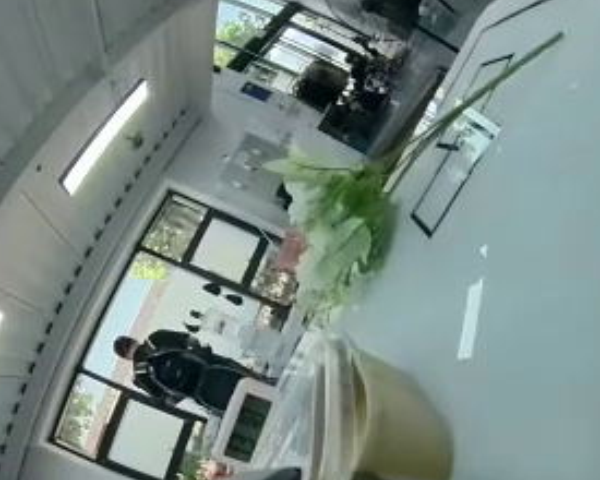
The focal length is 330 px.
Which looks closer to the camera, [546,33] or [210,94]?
[546,33]

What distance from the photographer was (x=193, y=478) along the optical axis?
302.6cm

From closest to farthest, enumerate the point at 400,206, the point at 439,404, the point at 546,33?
the point at 439,404 < the point at 546,33 < the point at 400,206

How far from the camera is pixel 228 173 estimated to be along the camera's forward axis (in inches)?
160.80

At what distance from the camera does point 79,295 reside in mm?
3397

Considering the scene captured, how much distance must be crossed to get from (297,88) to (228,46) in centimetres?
125.3

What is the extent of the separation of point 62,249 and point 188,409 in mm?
2152

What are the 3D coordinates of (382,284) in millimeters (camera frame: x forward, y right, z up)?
(285, 73, -39)

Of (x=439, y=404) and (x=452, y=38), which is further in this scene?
(x=452, y=38)

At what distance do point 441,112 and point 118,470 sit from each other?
4.24 metres

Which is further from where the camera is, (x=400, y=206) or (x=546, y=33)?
(x=400, y=206)

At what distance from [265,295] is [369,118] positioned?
275.9cm

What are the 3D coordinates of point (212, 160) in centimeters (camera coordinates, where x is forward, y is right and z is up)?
(425.2, -110.7, 102.6)

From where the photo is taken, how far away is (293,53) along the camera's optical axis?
15.320ft

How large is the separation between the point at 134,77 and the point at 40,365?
3.10m

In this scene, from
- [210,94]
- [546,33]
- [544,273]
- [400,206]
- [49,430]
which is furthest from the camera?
[210,94]

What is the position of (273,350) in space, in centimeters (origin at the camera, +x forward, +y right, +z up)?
(331.4, -29.1, -113.9)

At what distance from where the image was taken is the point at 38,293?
9.211 feet

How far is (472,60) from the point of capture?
31.1 cm

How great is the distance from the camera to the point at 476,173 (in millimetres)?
207

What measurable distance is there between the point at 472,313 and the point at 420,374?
4.8cm

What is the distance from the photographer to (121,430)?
3064 millimetres

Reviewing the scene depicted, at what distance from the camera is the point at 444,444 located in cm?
11.2
